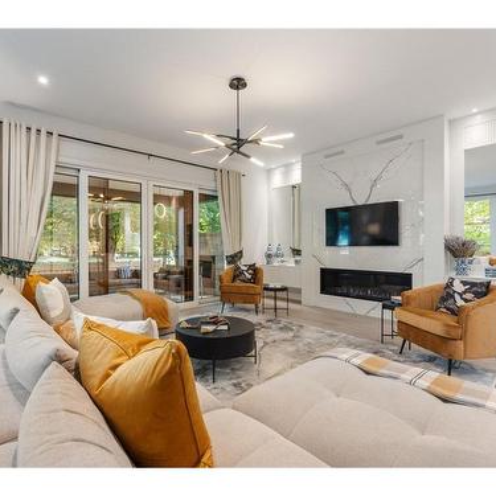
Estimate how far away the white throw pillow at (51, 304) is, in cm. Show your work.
Endpoints: (44, 282), (57, 324)
Actual size ≈ 31.2 cm
Size in pixels = √((57 - 44)² + (324 - 282)²) = 44 px
Focal length ≈ 310 px
Distance = focal length · actual size / size in pixels = 310 · 31.2 / 44 = 219.8 cm
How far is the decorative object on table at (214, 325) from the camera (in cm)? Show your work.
Endpoints: (199, 326), (228, 322)
Actual size ≈ 27.3 cm
Size in pixels = √((228 - 199)² + (326 - 322)²) = 29 px
Distance = focal length · actual size / size in pixels = 310 · 27.3 / 29 = 291.8 cm
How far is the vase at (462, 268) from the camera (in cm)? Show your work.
Endpoints: (453, 266), (472, 266)
Actual size ≈ 24.9 cm
Size in pixels = 472 - 453 = 19 px
Distance = focal length · actual size / size in pixels = 310 · 24.9 / 19 = 406.3 cm
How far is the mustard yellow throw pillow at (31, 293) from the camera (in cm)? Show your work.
Endpoints: (42, 275), (30, 303)
Actual size ≈ 26.0 cm
Size in pixels = √((42 - 30)² + (303 - 275)²) = 30 px
Distance = focal length · actual size / size in pixels = 310 · 26.0 / 30 = 268.7 cm
